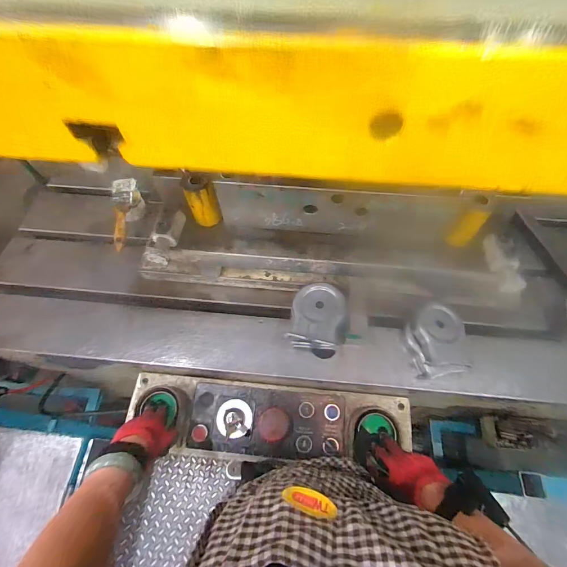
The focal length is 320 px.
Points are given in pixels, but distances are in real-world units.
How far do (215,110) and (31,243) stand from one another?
2.534 ft

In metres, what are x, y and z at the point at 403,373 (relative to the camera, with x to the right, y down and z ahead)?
(0.228, 0.170, 0.618)

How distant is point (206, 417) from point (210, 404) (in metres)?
0.024

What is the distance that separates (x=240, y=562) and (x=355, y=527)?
0.092 meters

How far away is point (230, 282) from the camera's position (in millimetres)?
701

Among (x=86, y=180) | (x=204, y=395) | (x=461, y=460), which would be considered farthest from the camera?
(x=461, y=460)

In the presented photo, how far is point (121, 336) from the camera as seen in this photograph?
0.660m

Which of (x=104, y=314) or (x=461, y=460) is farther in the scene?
(x=461, y=460)

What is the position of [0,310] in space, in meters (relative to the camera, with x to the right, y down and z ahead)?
(-0.607, 0.055, 0.717)

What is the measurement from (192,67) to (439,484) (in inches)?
21.65

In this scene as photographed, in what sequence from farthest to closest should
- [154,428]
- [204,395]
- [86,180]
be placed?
[86,180]
[204,395]
[154,428]

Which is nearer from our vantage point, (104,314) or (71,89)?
(71,89)

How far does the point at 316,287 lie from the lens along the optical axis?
0.610 meters

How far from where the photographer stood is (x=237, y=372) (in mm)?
648

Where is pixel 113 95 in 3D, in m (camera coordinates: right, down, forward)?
(-0.115, -0.128, 0.218)

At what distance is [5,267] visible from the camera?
2.447 feet

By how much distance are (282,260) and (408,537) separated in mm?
428

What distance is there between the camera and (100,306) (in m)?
0.691

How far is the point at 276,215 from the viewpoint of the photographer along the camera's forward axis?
0.546 m

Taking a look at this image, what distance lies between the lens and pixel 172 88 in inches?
8.24

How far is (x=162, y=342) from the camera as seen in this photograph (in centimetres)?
65.8

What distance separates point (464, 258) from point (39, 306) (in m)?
0.878

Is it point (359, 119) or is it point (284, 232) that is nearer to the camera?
point (359, 119)
